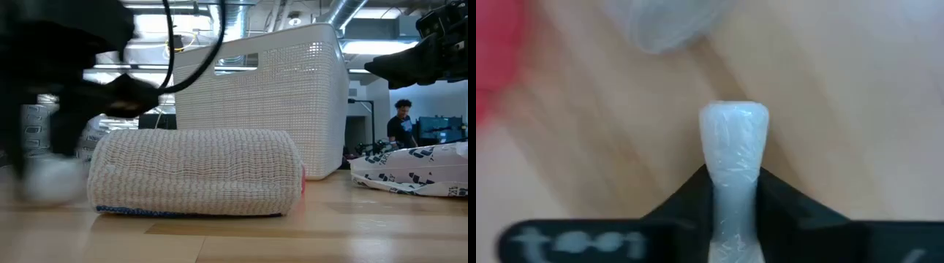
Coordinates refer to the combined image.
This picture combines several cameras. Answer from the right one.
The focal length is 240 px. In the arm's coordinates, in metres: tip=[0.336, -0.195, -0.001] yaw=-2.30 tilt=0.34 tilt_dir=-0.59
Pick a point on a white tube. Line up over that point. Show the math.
White tube: at (733, 139)
Going straight down, the gripper lands at: (733, 174)
Error right in the image: about 0.000 m
Error up in the image: about 0.017 m
Image right, in the arm's axes = (cos(yaw), sin(yaw)) = (cos(-2.30), sin(-2.30)) = (-0.666, -0.746)
Image up, in the arm's axes = (-sin(yaw), cos(yaw)) = (0.746, -0.666)
Move = error right * image right + error up * image up = 0.000 * (-0.666, -0.746) + 0.017 * (0.746, -0.666) = (0.013, -0.011) m
New position = tip + move = (0.336, -0.195) + (0.013, -0.011) = (0.349, -0.206) m
Distance to move = sqrt(0.013^2 + (-0.011)^2) = 0.017 m
Lined up before moving (within 0.02 m)? 0.017 < 0.02, so yes
